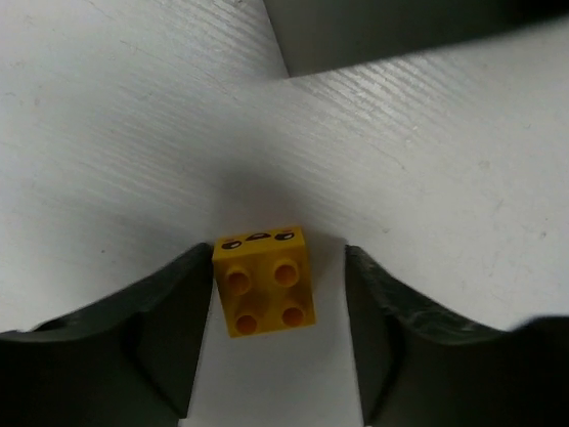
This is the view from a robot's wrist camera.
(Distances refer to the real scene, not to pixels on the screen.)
> Please determine how far apart the spot at pixel (508, 42) and the spot at pixel (218, 242) are. Tell me briefly.
Around 4.9 inches.
> Please determine how far apart the spot at pixel (270, 372) and the spot at pixel (192, 48) are. Tell me briefly.
Around 5.1 inches.
> Please determine how far apart the spot at pixel (485, 77) and the spot at pixel (260, 81) are. Tell me briefly.
Around 3.1 inches.
> In this picture, how far from the camera is the spot at pixel (192, 48)? Tell me briefly.
Maybe 5.1 inches.
> How much distance separates the camera from the spot at pixel (270, 372)? Tell me briefly.
Looks like 6.7 inches.
> So how far away from us is the spot at pixel (508, 42) in this picture? Answer in a sentence.
The depth is 5.3 inches.
> Give me the depth of the spot at pixel (295, 132). Answer in a sentence.
I'd say 5.5 inches.
